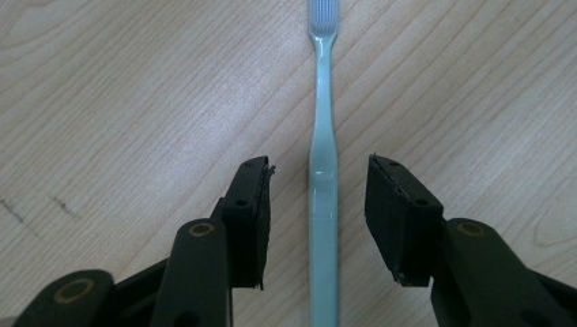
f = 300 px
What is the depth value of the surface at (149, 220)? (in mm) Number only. 139
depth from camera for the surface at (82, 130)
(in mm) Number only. 134
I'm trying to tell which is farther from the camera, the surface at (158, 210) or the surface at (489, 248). surface at (158, 210)
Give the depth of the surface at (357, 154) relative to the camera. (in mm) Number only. 130
